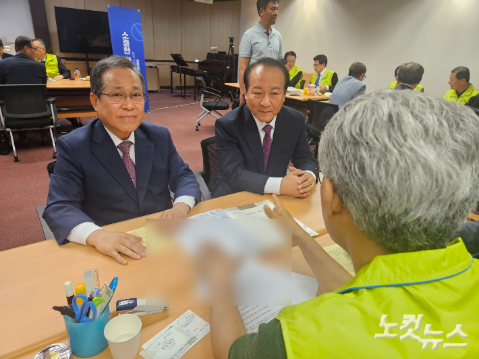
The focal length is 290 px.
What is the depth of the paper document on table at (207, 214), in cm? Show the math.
Opposite edges: (187, 217), (229, 216)
True size ≈ 19.6 cm
Size in the image = √((229 - 187)² + (217 - 216)²) = 42 px
Depth = focal length · true size / size in the image = 290 · 19.6 / 42 = 135.3 cm
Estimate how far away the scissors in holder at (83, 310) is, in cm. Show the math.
Opposite edges: (83, 294), (83, 323)
True size ≈ 6.9 cm
Size in the image = 323 - 294 = 29 px
Depth = focal length · true size / size in the image = 290 · 6.9 / 29 = 69.0 cm
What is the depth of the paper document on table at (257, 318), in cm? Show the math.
Opposite edges: (237, 306), (283, 306)
True size ≈ 13.6 cm
Size in the image = 283 - 237 = 46 px
Depth = focal length · true size / size in the image = 290 · 13.6 / 46 = 85.7 cm
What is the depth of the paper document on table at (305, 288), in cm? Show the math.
Opposite edges: (294, 272), (294, 304)
True size ≈ 10.6 cm
Size in the image = 304 - 272 = 32 px
Depth = focal length · true size / size in the image = 290 · 10.6 / 32 = 96.1 cm
